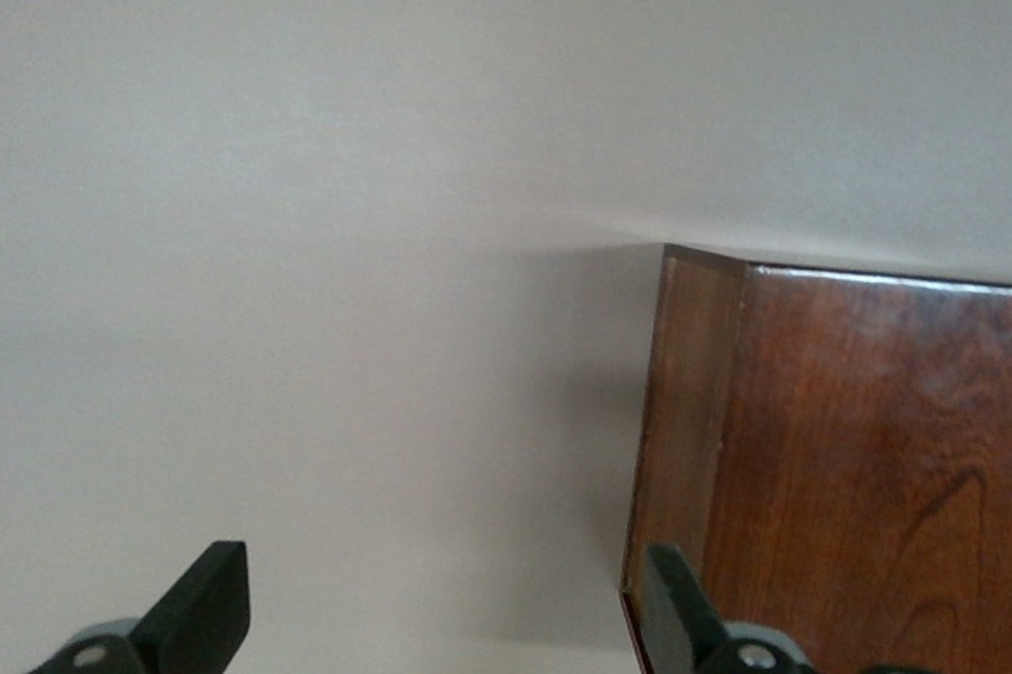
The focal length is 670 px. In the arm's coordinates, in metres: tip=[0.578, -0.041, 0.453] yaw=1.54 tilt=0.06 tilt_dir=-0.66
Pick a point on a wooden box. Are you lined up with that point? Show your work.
Wooden box: at (837, 466)
Spot straight below the gripper: (493, 327)
Offset right in the image: about 0.217 m
Offset up in the image: about -0.060 m
Image right, in the arm's axes = (cos(yaw), sin(yaw)) = (cos(1.54), sin(1.54)) = (0.031, 1.000)
Image up, in the arm's axes = (-sin(yaw), cos(yaw)) = (-1.000, 0.031)
Move = offset right * image right + offset up * image up = 0.217 * (0.031, 1.000) + (-0.060) * (-1.000, 0.031) = (0.067, 0.215) m
New position = tip + move = (0.578, -0.041) + (0.067, 0.215) = (0.645, 0.174) m
Distance to move = sqrt(0.067^2 + 0.215^2) = 0.225 m
Lined up (within 0.02 m)? 0.225 >= 0.02, so no
